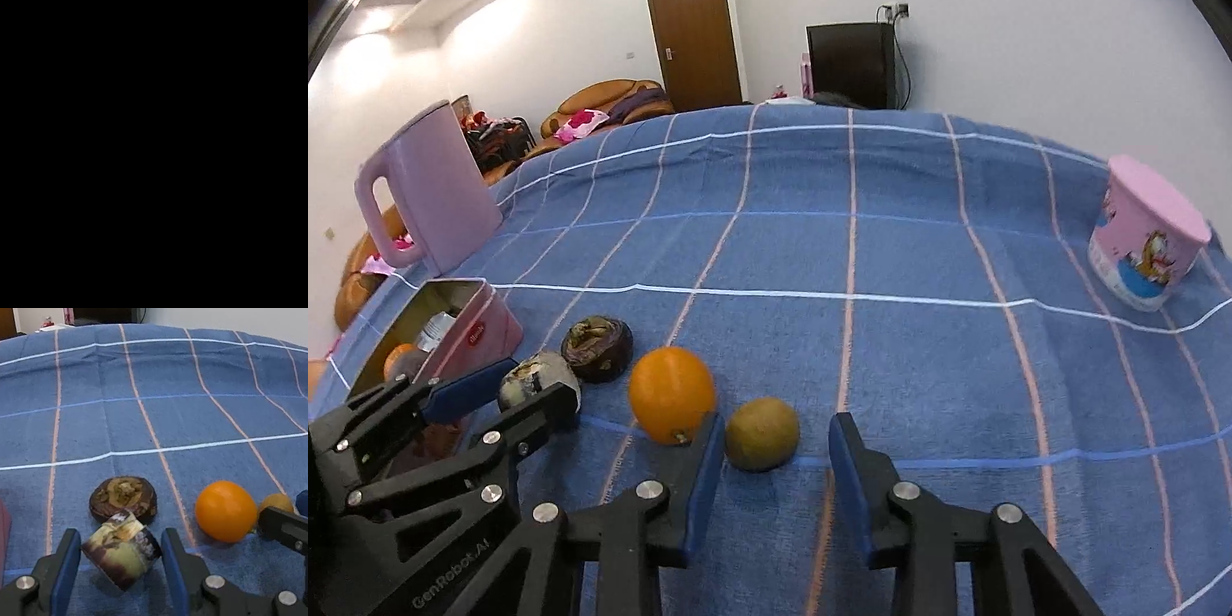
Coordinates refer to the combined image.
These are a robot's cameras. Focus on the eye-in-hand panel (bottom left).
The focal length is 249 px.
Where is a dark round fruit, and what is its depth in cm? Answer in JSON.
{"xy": [124, 499], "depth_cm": 14.6}
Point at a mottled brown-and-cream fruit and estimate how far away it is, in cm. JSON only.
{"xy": [122, 556], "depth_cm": 10.6}
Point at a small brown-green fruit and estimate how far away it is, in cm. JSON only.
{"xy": [276, 503], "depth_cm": 13.7}
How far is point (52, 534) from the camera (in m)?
0.150
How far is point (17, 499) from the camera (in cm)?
17.1
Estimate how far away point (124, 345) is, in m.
0.287
